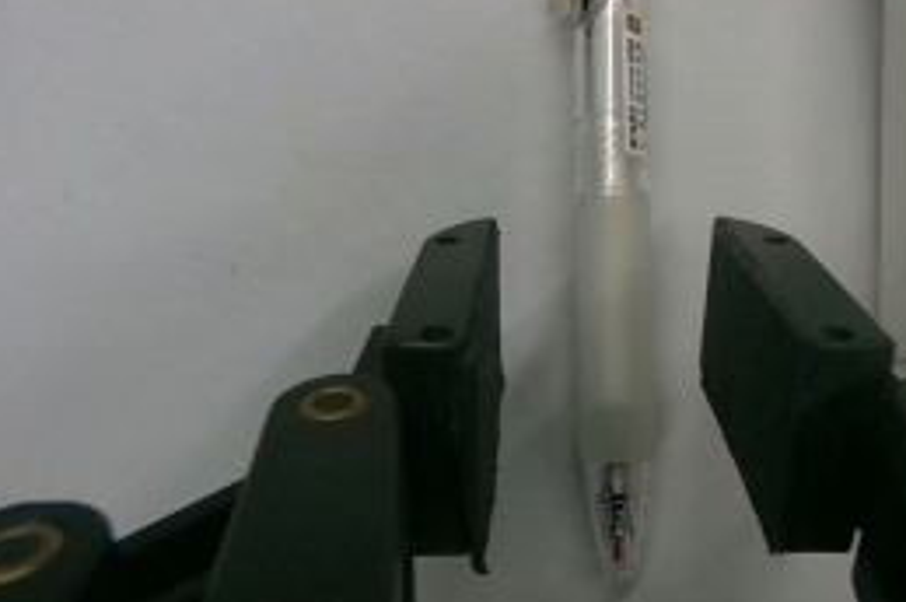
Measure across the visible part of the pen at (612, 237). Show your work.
True size ≈ 1.1 cm
Endpoints: (576, 240), (649, 236)
Size in the image = √((649 − 576)² + (240 − 236)²) = 73 px
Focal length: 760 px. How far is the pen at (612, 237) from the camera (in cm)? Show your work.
Depth = focal length × true size / size in the image = 760 × 1.1 / 73 = 11.5 cm
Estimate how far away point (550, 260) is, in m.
0.118
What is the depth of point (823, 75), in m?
0.128
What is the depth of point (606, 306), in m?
0.112
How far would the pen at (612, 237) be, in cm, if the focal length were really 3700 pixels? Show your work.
Depth = focal length × true size / size in the image = 3700 × 1.1 / 73 = 55.8 cm
